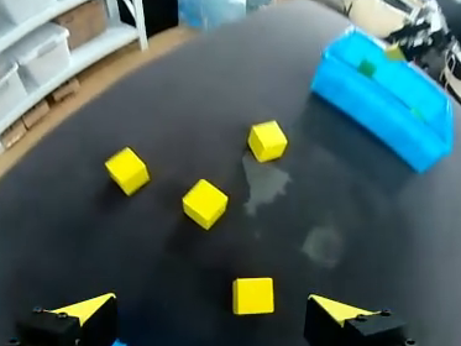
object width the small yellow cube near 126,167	1.3 inches.
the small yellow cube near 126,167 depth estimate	9.7 inches.
